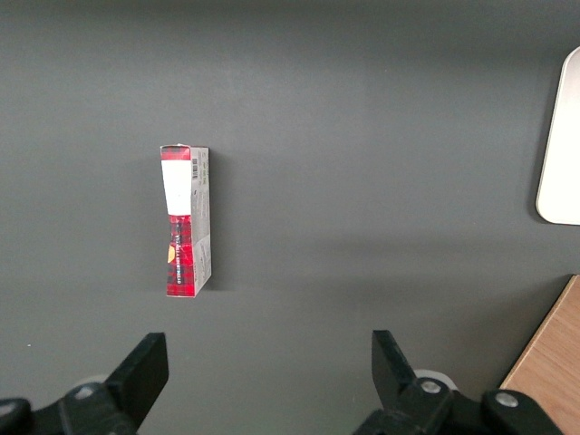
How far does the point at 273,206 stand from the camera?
21.58 inches

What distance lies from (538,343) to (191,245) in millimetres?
541

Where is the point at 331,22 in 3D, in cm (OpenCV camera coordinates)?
(5.4, -28.2, 49.2)

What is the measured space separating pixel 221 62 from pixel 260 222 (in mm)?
241

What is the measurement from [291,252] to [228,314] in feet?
0.489

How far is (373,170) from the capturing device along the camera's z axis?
53.5 centimetres

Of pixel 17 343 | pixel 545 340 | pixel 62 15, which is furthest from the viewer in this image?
pixel 17 343

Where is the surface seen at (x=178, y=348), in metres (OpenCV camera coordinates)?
(-0.196, 0.218, 0.604)

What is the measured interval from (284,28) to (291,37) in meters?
0.016

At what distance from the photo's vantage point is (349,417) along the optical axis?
2.096 feet

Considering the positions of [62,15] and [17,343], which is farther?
[17,343]

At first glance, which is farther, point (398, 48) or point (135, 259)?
point (135, 259)

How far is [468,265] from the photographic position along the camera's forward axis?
1.854ft

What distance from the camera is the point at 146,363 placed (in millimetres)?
120

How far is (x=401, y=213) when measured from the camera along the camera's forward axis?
1.799 ft

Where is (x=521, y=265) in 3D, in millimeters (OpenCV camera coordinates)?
(370, 71, 564)

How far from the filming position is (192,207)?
1.499 ft

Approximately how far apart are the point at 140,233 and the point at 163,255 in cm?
5.1

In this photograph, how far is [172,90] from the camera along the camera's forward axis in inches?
20.11

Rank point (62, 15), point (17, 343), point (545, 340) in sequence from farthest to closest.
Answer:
point (17, 343), point (545, 340), point (62, 15)

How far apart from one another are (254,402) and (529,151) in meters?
0.609

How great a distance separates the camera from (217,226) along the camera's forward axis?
55.4 cm
